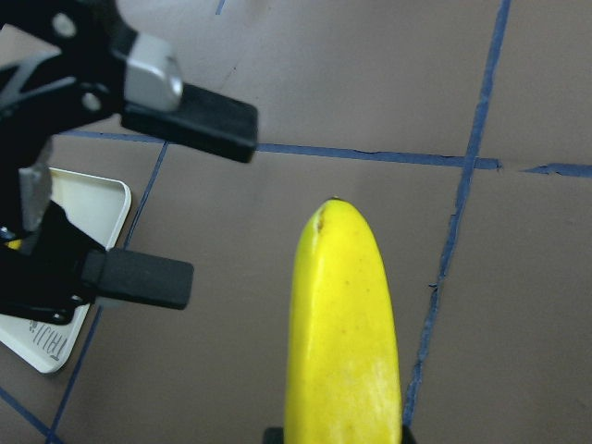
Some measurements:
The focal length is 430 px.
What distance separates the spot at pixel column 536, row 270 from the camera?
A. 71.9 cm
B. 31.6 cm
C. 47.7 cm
B. 31.6 cm
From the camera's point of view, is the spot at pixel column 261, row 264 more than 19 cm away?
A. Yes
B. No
A. Yes
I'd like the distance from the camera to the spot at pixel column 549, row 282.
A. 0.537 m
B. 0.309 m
B. 0.309 m
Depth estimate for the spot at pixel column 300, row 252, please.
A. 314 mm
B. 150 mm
B. 150 mm
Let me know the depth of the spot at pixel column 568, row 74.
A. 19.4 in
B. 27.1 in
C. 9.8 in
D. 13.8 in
D. 13.8 in
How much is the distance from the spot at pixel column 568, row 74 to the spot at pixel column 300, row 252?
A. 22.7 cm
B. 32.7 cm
B. 32.7 cm
